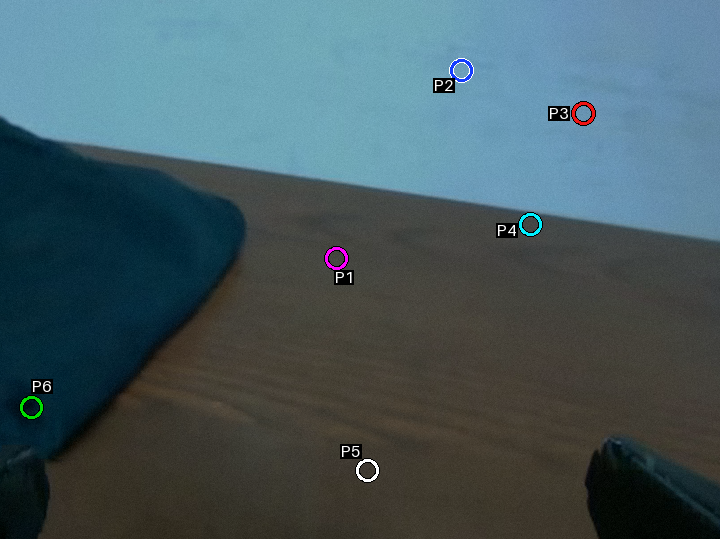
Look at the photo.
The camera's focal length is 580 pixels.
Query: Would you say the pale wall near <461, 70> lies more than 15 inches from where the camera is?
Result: yes
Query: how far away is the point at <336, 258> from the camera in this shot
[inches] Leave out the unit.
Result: 18.8
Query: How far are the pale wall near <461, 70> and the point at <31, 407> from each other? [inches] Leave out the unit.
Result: 18.3
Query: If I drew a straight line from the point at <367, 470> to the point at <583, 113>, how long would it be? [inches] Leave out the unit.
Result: 17.1
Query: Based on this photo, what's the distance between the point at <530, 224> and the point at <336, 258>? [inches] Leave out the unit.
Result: 9.1
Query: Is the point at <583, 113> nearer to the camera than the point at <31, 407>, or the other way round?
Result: point at <31, 407>
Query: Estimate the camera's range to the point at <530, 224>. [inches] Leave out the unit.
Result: 23.6
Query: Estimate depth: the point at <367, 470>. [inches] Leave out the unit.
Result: 11.9
